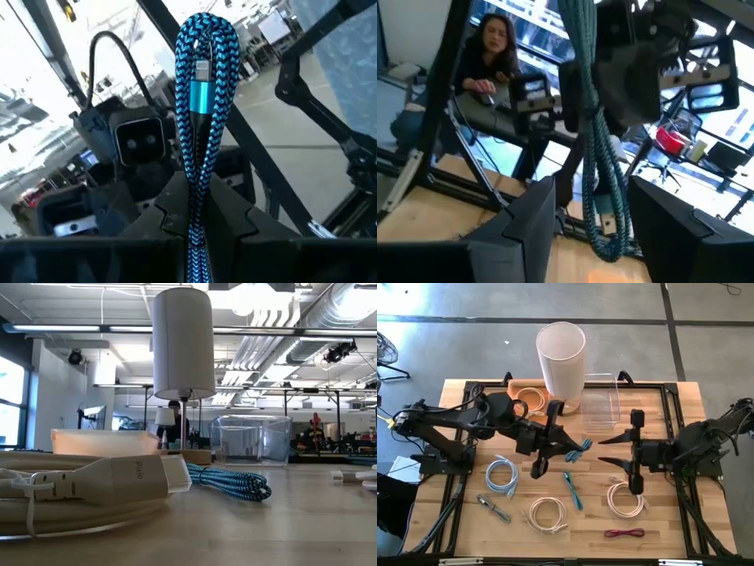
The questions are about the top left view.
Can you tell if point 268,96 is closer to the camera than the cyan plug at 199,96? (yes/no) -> No.
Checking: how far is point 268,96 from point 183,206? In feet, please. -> 18.0
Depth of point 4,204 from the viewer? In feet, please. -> 15.0
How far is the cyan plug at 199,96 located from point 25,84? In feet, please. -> 13.8
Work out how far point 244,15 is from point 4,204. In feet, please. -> 19.7
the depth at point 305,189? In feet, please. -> 8.0
